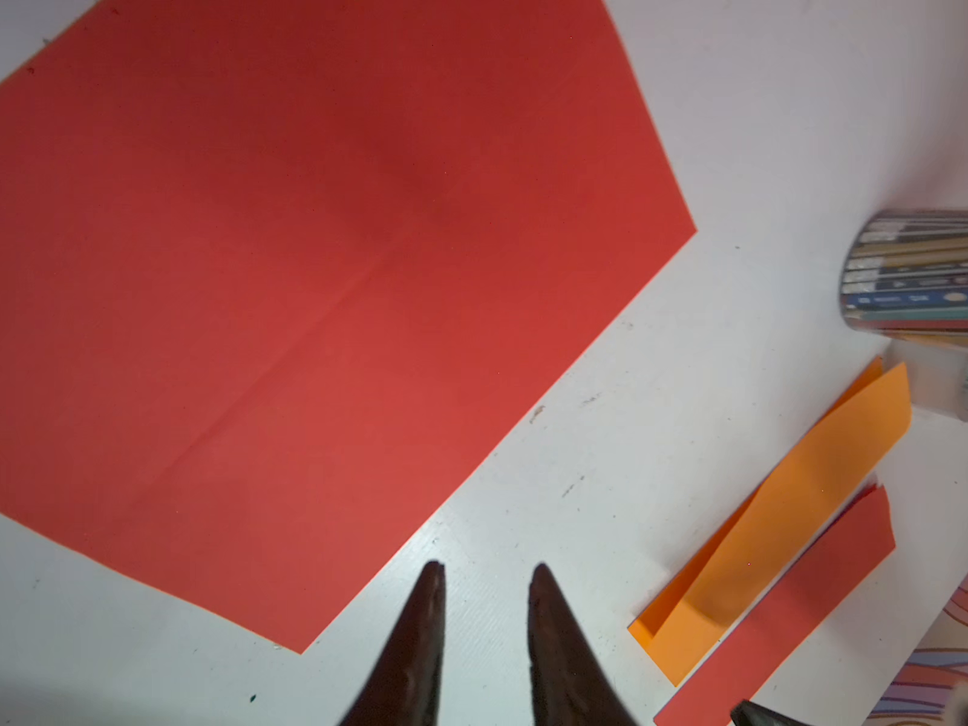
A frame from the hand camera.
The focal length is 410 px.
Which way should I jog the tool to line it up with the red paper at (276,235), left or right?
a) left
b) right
a)
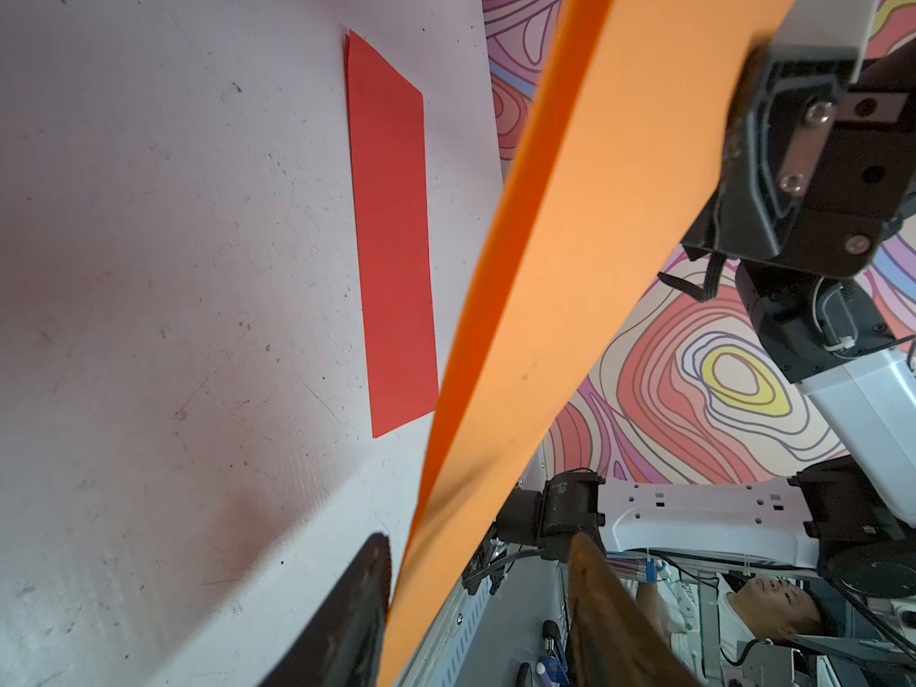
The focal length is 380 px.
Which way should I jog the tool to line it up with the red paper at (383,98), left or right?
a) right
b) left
b)
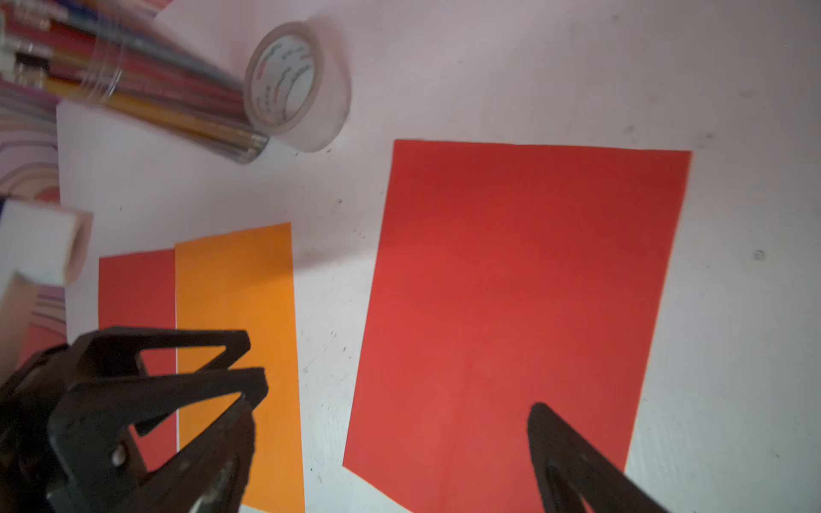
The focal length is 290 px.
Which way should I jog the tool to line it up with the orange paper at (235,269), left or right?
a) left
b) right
a)
